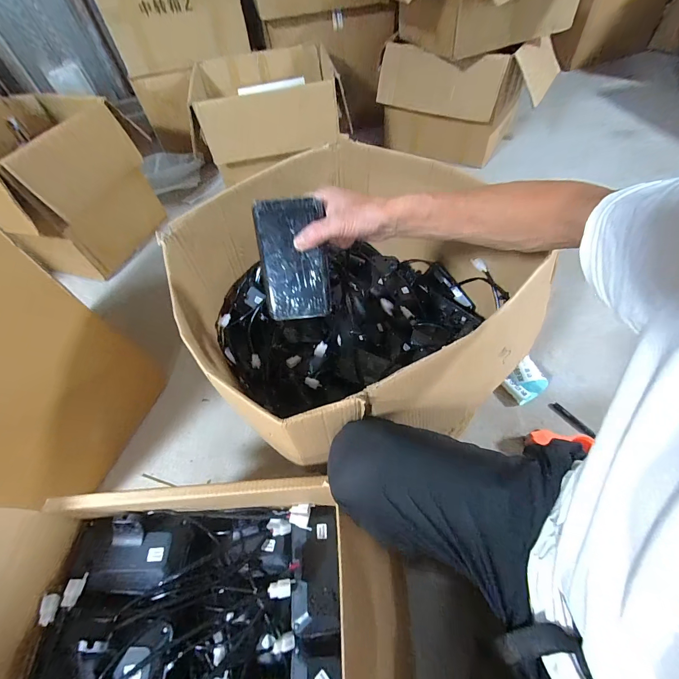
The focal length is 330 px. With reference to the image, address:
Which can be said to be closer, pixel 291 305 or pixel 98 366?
pixel 291 305

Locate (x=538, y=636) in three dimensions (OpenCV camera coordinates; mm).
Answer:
(216, 322, 364)

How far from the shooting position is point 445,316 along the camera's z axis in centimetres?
82.2

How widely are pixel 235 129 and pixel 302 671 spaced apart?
1.52 m

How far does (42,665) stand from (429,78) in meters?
1.87

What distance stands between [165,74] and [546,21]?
1554 millimetres

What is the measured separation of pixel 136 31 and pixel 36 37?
900 mm

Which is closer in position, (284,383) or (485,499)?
(485,499)

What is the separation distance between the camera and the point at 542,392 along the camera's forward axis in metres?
0.91

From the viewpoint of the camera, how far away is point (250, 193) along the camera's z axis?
2.401 ft

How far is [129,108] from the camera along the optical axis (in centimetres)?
200.2

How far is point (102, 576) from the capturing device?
49.4 centimetres

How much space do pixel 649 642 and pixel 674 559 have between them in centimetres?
7.4

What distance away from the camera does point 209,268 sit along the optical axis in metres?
0.79

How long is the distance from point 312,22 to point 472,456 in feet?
6.19

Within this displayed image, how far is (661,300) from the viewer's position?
0.25m

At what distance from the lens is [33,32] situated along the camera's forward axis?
1.75m

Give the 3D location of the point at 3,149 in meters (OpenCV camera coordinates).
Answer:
(-1.366, -0.775, 1.381)

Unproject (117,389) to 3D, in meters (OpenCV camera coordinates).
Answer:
(-0.575, 0.130, 0.885)

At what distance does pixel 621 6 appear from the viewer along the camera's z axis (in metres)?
1.75

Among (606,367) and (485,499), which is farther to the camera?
(606,367)

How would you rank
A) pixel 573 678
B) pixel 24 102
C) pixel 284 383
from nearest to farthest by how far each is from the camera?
1. pixel 573 678
2. pixel 284 383
3. pixel 24 102

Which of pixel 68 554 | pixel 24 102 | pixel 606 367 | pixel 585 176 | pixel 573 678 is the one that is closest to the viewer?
pixel 573 678
